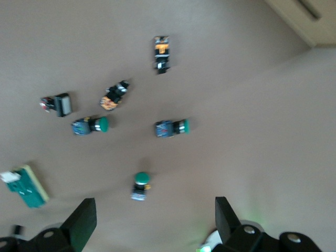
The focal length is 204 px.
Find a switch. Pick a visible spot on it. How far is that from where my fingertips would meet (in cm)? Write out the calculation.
Where the fingertips would meet: pixel (155, 200), depth ≈ 16.4 cm
Switch: pixel (25, 186), depth ≈ 52.6 cm
Forward = object depth - fingertip depth = 52.6 - 16.4 = 36.2 cm
Right of the fingertips ≈ -36.5 cm
Down from the fingertips ≈ 9.7 cm
Total distance = √(forward² + right² + down²) = √(36.2² + (-36.5)² + 9.7²) = 52.3 cm
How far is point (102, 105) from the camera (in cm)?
46.6
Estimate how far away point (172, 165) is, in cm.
56.3
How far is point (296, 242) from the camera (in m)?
0.091
